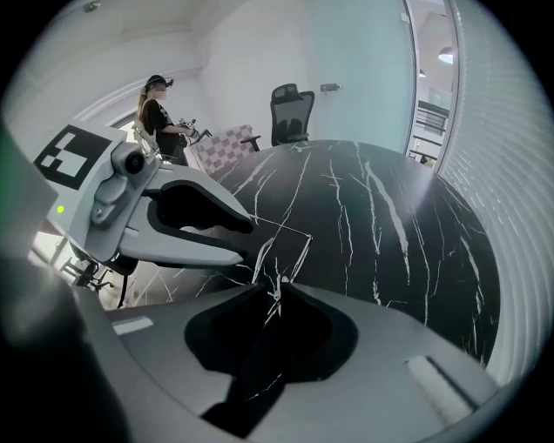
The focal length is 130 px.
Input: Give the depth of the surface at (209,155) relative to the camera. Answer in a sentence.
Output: The distance between the camera and the surface at (209,155) comes out to 112.6 cm.
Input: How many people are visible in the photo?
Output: There is one person visible.
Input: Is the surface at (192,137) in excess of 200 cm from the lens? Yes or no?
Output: no
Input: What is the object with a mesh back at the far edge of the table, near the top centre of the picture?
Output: A black office chair
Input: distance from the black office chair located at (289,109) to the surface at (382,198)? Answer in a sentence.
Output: The vector from the black office chair located at (289,109) to the surface at (382,198) has a length of 147.1 cm.
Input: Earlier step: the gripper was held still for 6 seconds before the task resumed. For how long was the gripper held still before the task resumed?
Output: 6 seconds
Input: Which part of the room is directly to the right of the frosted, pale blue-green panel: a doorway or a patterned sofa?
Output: A doorway
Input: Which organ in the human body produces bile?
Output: The liver
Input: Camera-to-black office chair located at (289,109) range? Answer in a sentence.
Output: The black office chair located at (289,109) has a depth from the camera of 112.3 cm.
